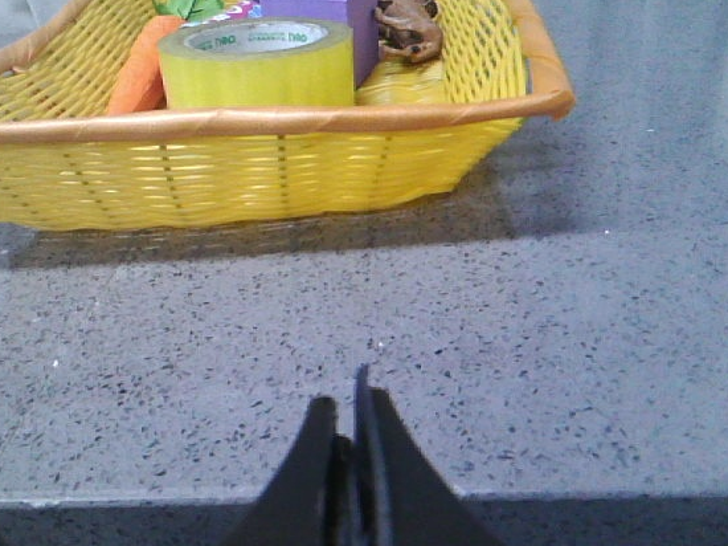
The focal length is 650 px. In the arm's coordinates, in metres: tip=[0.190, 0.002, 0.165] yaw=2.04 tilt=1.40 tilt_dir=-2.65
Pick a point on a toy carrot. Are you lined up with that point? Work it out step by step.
Toy carrot: at (142, 58)
Spot straight below the gripper: below the image
Gap right in the image ≈ -0.137 m
Gap up in the image ≈ 0.360 m
Image right, in the arm's axes = (cos(yaw), sin(yaw)) = (cos(2.04), sin(2.04)) = (-0.452, 0.892)
Image up, in the arm's axes = (-sin(yaw), cos(yaw)) = (-0.892, -0.452)
Move = gap right × image right + gap up × image up = -0.137 × (-0.452, 0.892) + 0.360 × (-0.892, -0.452) = (-0.259, -0.285) m
Goal = tip + move = (0.190, 0.002) + (-0.259, -0.285) = (-0.069, -0.283) m
Length of the move = √((-0.259)² + (-0.285)²) = 0.385 m
Lined up (within 0.02 m)? 0.385 ≥ 0.02, so no
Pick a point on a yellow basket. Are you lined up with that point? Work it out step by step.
Yellow basket: at (250, 162)
Spot straight below the gripper: below the image
Gap right in the image ≈ -0.042 m
Gap up in the image ≈ 0.169 m
Image right, in the arm's axes = (cos(yaw), sin(yaw)) = (cos(2.04), sin(2.04)) = (-0.452, 0.892)
Image up, in the arm's axes = (-sin(yaw), cos(yaw)) = (-0.892, -0.452)
Move = gap right × image right + gap up × image up = -0.042 × (-0.452, 0.892) + 0.169 × (-0.892, -0.452) = (-0.132, -0.114) m
Goal = tip + move = (0.190, 0.002) + (-0.132, -0.114) = (0.058, -0.112) m
Length of the move = √((-0.132)² + (-0.114)²) = 0.174 m
Lined up (within 0.02 m)? 0.174 ≥ 0.02, so no
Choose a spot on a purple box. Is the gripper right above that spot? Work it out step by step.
Purple box: at (323, 5)
Spot straight below the gripper: below the image
Gap right in the image ≈ -0.012 m
Gap up in the image ≈ 0.352 m
Image right, in the arm's axes = (cos(yaw), sin(yaw)) = (cos(2.04), sin(2.04)) = (-0.452, 0.892)
Image up, in the arm's axes = (-sin(yaw), cos(yaw)) = (-0.892, -0.452)
Move = gap right × image right + gap up × image up = -0.012 × (-0.452, 0.892) + 0.352 × (-0.892, -0.452) = (-0.309, -0.170) m
Goal = tip + move = (0.190, 0.002) + (-0.309, -0.170) = (-0.119, -0.168) m
Length of the move = √((-0.309)² + (-0.170)²) = 0.353 m
Lined up (within 0.02 m)? 0.353 ≥ 0.02, so no
